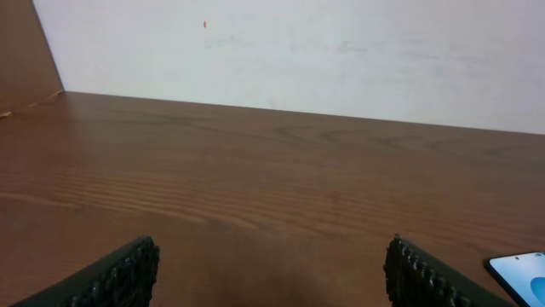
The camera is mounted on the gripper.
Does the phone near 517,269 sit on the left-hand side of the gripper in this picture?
Nope.
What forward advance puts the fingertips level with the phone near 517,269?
5.1 in from the fingertips.
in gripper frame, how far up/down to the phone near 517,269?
Go 6.2 in down.
